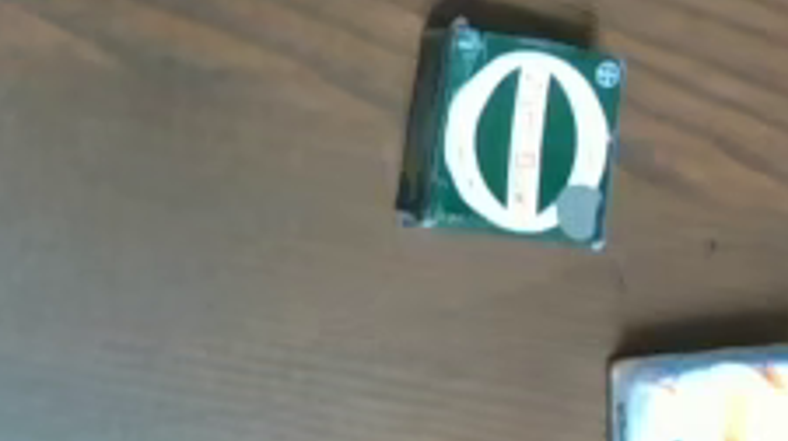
Would the dark green ointment box @ <516, 96> get closer to the centre if the camera's view shifted right?
=> yes
To make the centring error on the dark green ointment box @ <516, 96> worse, should the camera be rotated right or left?
=> left
